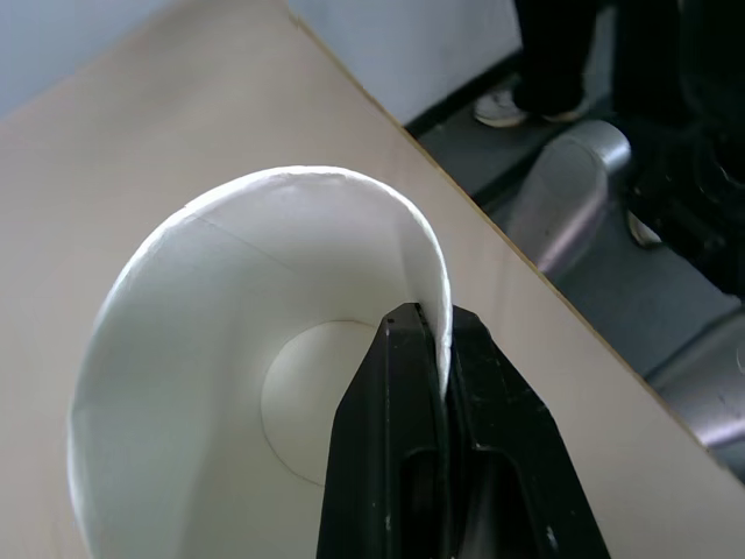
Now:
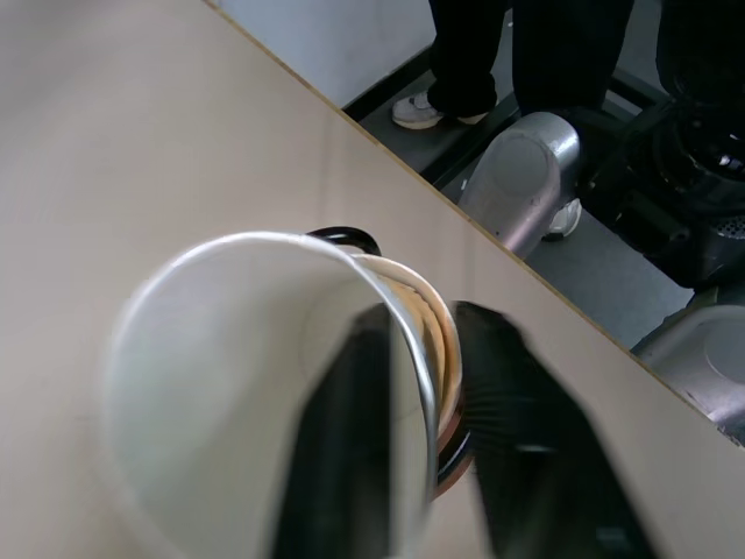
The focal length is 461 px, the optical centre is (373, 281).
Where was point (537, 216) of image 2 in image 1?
[585, 218]
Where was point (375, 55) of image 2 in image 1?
[461, 54]
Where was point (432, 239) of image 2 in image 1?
[466, 234]
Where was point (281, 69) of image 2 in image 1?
[353, 83]
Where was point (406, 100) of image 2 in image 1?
[490, 98]
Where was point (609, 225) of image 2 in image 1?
[655, 230]
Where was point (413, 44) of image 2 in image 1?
[501, 43]
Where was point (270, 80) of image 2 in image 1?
[343, 93]
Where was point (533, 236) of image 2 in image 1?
[583, 239]
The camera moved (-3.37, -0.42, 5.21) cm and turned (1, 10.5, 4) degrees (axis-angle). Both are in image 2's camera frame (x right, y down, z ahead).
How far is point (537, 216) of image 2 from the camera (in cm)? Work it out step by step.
In image 1: (585, 218)
Lens distortion: small
Without the rotation = (585, 218) rotated by (-1, -10.5, -4) degrees = (485, 219)
Parallax in x = 485 - 537 = -52 px
Pixels from centre = 485 - 373 = 112 px
Depth = (focal length * move right - pixels from centre * move ahead) / parallax = (461 * (-3.37) - 112 * 5.21) / (-52) = (-1553.57 - 583.52) / (-52) = -2137.09 / (-52) = 41.1 cm
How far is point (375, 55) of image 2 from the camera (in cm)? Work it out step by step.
In image 1: (461, 54)
Lens distortion: small
Without the rotation = (461, 54) rotated by (-1, -10.5, -4) degrees = (360, 65)
Parallax in x = 360 - 375 = -15 px
Pixels from centre = 360 - 373 = -13 px
Depth = (focal length * move right - pixels from centre * move ahead) / parallax = (461 * (-3.37) - (-13) * 5.21) / (-15) = (-1553.57 - (-67.73)) / (-15) = -1485.84 / (-15) = 99.1 cm
